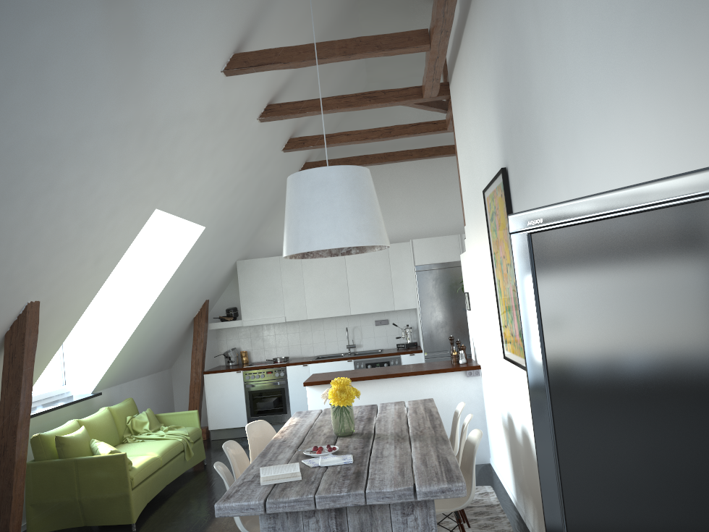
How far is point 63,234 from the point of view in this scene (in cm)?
433

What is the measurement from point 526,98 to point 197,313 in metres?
6.50

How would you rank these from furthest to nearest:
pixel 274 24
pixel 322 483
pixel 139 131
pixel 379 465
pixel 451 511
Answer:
pixel 274 24 > pixel 139 131 > pixel 451 511 > pixel 379 465 > pixel 322 483

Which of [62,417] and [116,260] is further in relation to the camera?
[62,417]

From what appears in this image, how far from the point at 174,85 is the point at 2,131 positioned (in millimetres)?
1461

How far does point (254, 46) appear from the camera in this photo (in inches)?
204

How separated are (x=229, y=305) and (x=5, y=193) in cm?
585

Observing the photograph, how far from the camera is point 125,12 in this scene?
3.49 m

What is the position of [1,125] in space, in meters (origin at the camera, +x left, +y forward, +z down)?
(1.75, 3.17, -0.70)

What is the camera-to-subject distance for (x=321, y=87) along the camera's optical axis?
24.6 ft

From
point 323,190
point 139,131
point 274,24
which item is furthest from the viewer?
point 274,24

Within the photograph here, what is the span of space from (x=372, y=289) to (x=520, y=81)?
572cm

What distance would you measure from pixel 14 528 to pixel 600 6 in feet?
15.6

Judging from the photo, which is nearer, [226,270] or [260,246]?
[226,270]

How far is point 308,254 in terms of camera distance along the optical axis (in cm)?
440

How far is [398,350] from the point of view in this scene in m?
8.62

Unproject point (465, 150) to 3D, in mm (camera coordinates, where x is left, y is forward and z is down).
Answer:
(-940, 5432, -974)

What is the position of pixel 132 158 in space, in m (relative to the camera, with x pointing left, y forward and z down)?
(1.58, 4.54, -0.76)

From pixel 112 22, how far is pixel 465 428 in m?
3.17

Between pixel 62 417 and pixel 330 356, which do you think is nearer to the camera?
pixel 62 417

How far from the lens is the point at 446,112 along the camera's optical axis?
6.76 meters

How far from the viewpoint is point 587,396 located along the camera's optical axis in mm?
854

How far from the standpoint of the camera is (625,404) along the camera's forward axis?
2.64 feet
